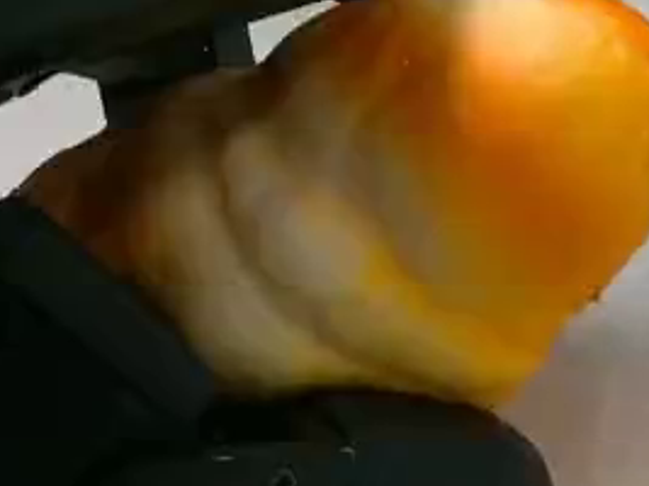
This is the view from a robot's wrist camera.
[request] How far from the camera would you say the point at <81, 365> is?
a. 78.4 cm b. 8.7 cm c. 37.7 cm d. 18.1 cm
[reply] b
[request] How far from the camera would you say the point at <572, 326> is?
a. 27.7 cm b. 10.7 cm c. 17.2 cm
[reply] c
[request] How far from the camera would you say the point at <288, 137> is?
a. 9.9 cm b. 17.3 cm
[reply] a
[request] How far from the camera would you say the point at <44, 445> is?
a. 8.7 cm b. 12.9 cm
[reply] a
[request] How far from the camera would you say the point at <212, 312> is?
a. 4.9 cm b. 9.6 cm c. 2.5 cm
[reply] b
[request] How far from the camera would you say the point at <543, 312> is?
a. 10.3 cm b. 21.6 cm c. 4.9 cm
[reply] a
